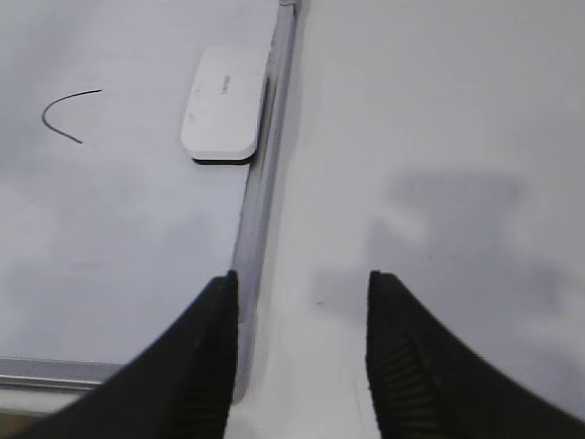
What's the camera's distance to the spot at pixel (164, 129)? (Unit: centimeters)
I'd say 44.9 centimeters.

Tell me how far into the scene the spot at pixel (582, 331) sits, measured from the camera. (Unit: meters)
The depth is 0.335 meters.

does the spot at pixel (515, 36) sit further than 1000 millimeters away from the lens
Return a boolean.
False

